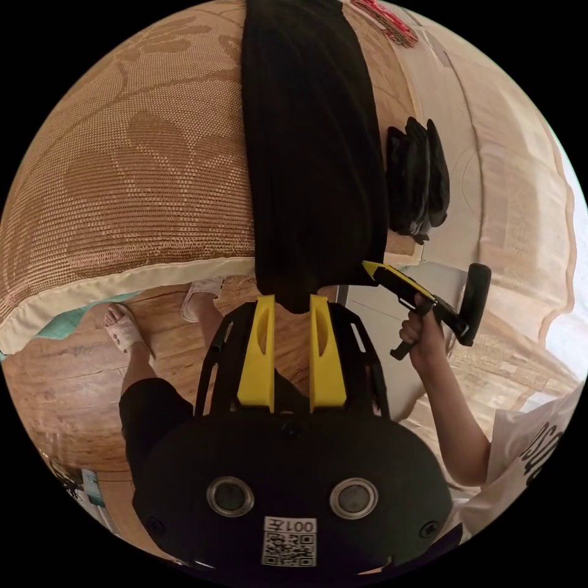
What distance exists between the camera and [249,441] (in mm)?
43

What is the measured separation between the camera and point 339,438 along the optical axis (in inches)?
1.73
